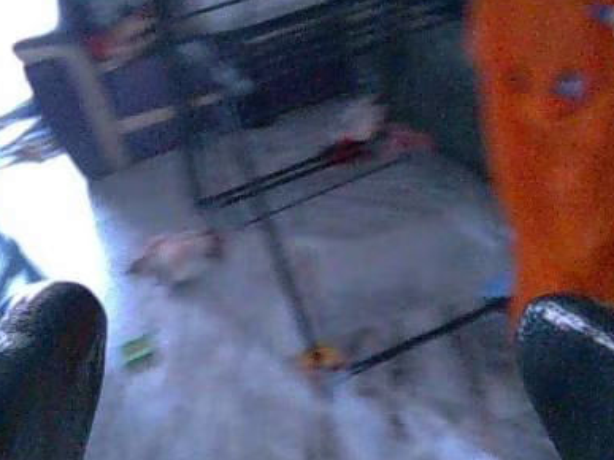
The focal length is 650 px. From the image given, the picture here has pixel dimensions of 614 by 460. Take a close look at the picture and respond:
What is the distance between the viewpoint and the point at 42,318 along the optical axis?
3.29 inches

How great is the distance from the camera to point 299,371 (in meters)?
1.197

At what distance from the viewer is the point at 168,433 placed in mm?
1126

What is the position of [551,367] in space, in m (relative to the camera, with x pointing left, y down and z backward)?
(-0.035, 0.020, -0.094)

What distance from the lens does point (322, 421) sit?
3.580ft

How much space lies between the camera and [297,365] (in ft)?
3.984

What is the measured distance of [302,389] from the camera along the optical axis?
116.0 centimetres

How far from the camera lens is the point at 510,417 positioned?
1.035 meters

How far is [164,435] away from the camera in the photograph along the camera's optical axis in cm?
112.4

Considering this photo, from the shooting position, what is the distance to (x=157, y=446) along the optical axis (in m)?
1.105

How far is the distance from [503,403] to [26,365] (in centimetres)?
108.4

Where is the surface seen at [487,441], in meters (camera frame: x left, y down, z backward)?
(-0.283, 0.333, -1.003)

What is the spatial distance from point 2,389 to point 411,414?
1064 millimetres

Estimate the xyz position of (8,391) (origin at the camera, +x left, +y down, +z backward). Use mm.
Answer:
(33, 18, -69)
